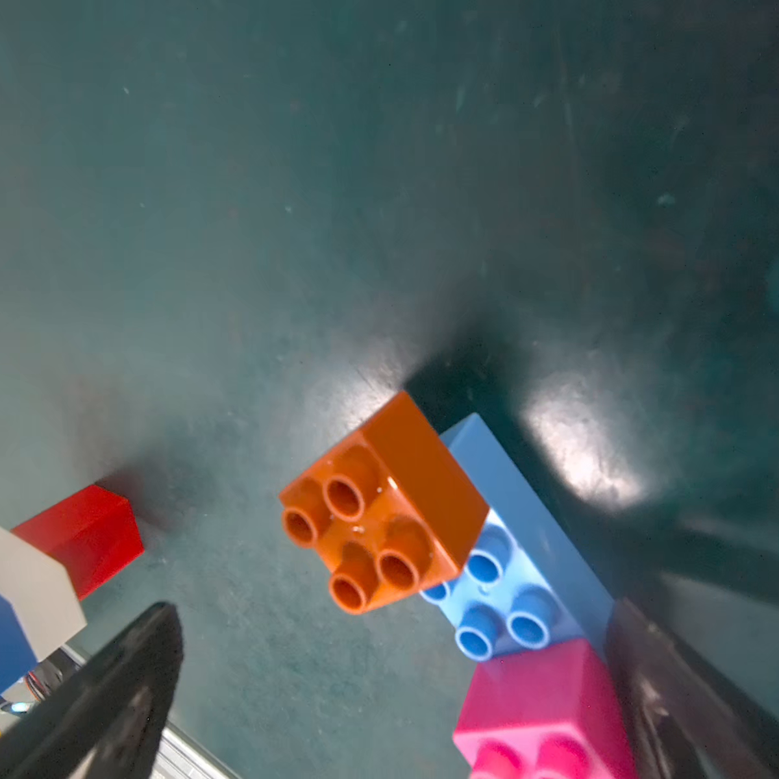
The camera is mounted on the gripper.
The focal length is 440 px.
> Fingertips to the orange square brick at pixel (383, 507): how far? Use centimeters.
3.0 centimeters
> How long is a straight line from the fingertips to the pink square brick at pixel (539, 726)? Use centimeters.
3.4 centimeters
